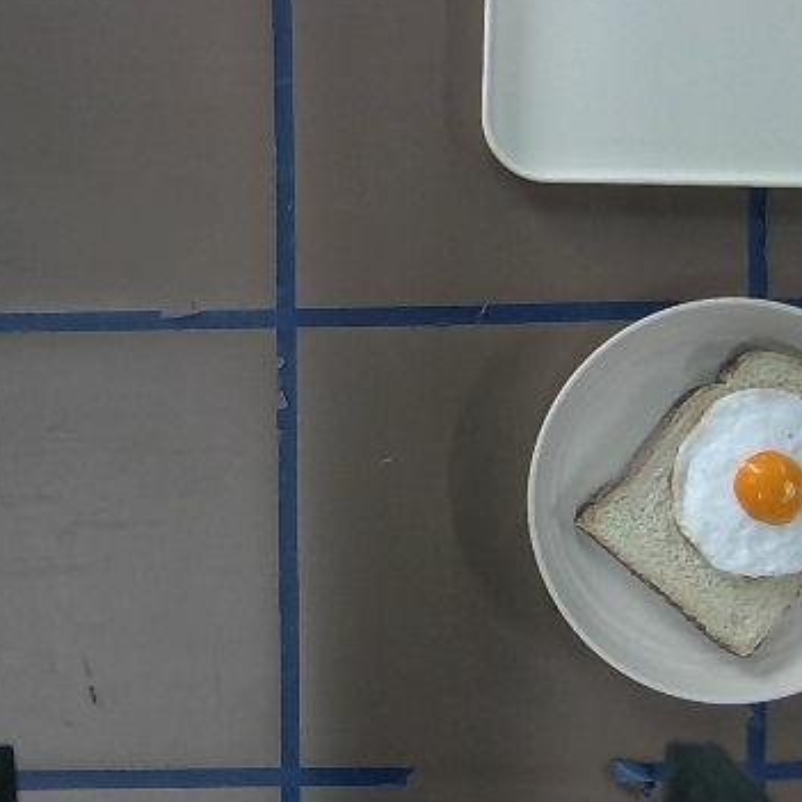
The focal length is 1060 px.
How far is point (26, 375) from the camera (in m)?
0.545
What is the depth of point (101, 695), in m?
0.549
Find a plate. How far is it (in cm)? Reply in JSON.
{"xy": [611, 405], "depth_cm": 53.1}
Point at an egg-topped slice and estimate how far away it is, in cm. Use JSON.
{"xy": [768, 480], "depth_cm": 50.8}
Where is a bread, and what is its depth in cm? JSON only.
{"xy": [736, 611], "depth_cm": 52.0}
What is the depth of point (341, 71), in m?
0.538
